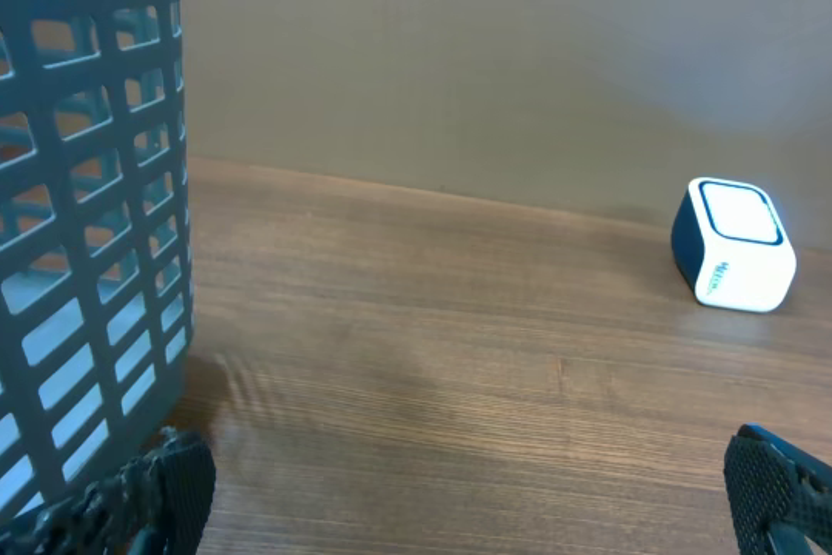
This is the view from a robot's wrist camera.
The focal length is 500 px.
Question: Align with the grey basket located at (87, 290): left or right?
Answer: Left.

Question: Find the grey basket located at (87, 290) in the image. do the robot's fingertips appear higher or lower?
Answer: Lower.

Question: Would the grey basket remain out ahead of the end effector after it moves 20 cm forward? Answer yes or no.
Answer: No.

